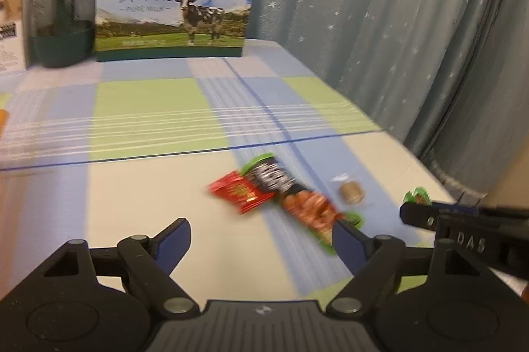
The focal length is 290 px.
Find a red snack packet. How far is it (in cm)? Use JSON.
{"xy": [241, 191], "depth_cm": 24.1}
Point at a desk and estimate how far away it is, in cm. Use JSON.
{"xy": [147, 202], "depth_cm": 22.7}
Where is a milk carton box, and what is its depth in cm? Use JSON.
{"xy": [176, 12], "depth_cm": 43.2}
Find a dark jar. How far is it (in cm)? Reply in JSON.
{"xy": [60, 21], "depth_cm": 34.9}
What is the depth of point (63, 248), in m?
0.08
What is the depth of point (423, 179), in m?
0.33
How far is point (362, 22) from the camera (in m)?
0.88
